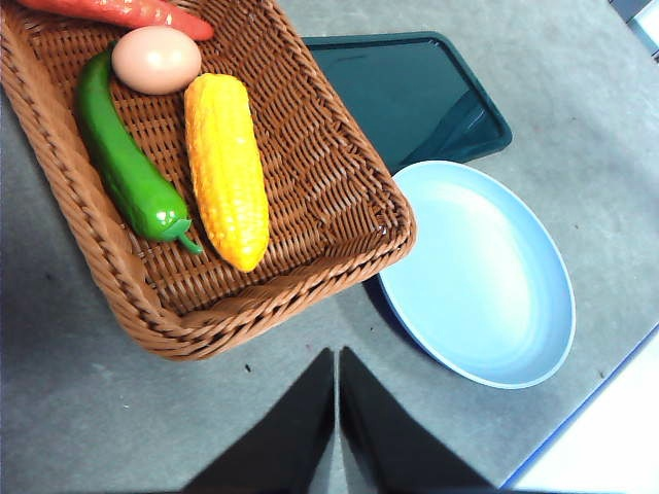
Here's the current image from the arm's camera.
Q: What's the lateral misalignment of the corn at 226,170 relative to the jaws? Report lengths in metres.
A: left: 0.069 m
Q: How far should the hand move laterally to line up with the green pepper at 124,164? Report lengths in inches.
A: left: 4.9 in
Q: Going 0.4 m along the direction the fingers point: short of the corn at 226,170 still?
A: no
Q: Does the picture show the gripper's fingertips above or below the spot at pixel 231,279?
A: below
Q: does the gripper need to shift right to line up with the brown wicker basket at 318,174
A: no
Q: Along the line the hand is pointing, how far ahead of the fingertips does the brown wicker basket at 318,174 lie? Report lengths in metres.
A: around 0.239 m
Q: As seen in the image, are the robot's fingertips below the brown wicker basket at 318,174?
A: yes
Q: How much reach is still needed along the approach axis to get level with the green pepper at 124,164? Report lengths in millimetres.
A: around 167 mm
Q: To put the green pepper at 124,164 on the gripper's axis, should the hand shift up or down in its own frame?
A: up
